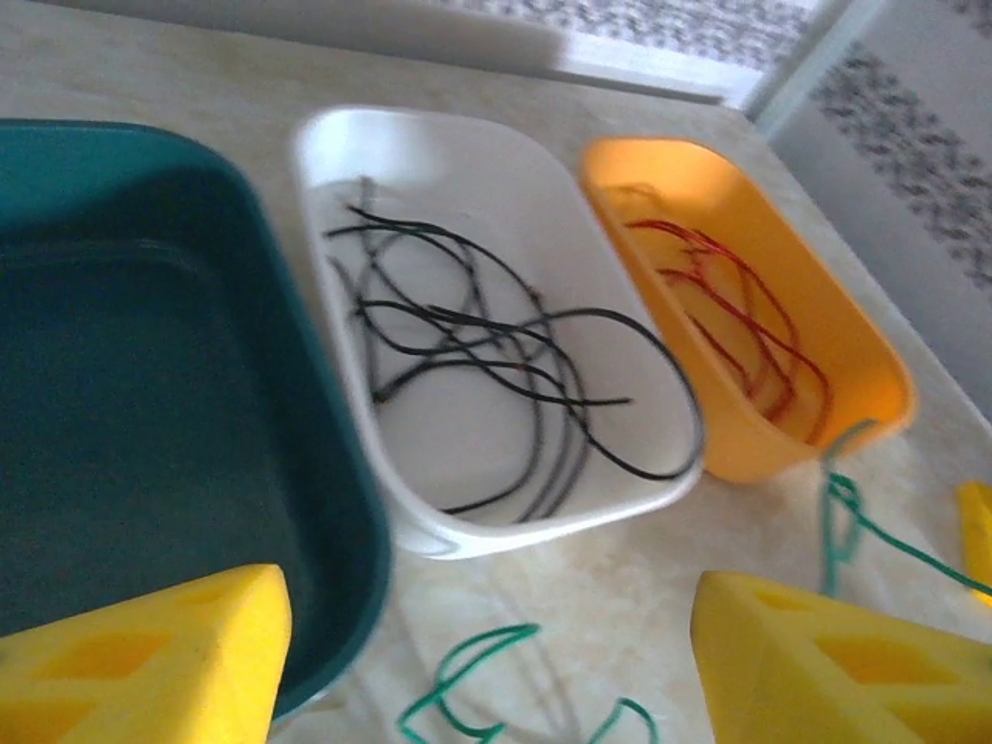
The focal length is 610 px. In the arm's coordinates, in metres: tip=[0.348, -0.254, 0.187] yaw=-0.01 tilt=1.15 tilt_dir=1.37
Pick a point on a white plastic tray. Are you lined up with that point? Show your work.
White plastic tray: at (334, 140)
Going straight down, the gripper lands at: (304, 734)
Gap right in the picture ~ -0.043 m, ignoring height (the point only appears right of the landing spot because of the viewpoint)
Gap up in the picture ~ 0.266 m
Picture right, in the arm's axes = (cos(yaw), sin(yaw)) = (cos(-0.01), sin(-0.01)) = (1.000, -0.010)
Picture up, in the arm's axes = (-sin(yaw), cos(yaw)) = (0.010, 1.000)
Move = gap right * picture right + gap up * picture up = -0.043 * (1.000, -0.010) + 0.266 * (0.010, 1.000) = (-0.040, 0.266) m
New position = tip + move = (0.348, -0.254) + (-0.040, 0.266) = (0.308, 0.012) m
Distance to move = sqrt((-0.040)**2 + 0.266**2) = 0.269 m
Lined up (within 0.02 m)? 0.269 >= 0.02, so no
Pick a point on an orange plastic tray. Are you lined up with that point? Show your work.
Orange plastic tray: at (867, 363)
Going straight down, the gripper lands at: (304, 734)
Gap right in the picture ~ 0.315 m
Gap up in the picture ~ 0.221 m
Picture right, in the arm's axes = (cos(yaw), sin(yaw)) = (cos(-0.01), sin(-0.01)) = (1.000, -0.010)
Picture up, in the arm's axes = (-sin(yaw), cos(yaw)) = (0.010, 1.000)
Move = gap right * picture right + gap up * picture up = 0.315 * (1.000, -0.010) + 0.221 * (0.010, 1.000) = (0.317, 0.218) m
New position = tip + move = (0.348, -0.254) + (0.317, 0.218) = (0.665, -0.036) m
Distance to move = sqrt(0.317**2 + 0.218**2) = 0.385 m
Lined up (within 0.02 m)? 0.385 >= 0.02, so no
